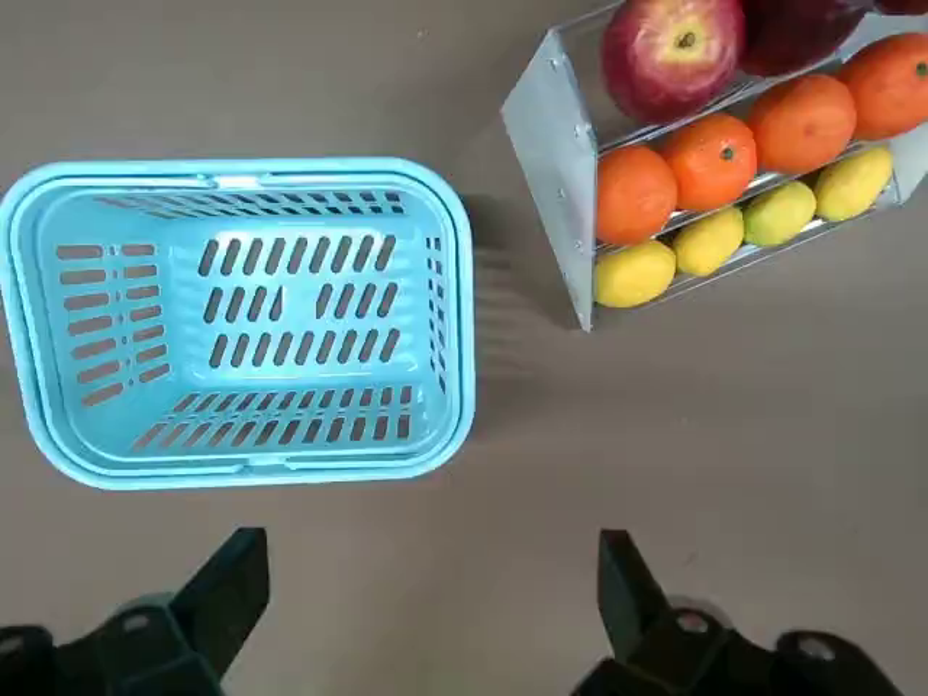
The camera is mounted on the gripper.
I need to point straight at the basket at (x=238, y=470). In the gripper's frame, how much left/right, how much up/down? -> Move 6.6 inches left and 2.7 inches down.
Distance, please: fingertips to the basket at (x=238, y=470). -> About 12.3 inches from the basket at (x=238, y=470).
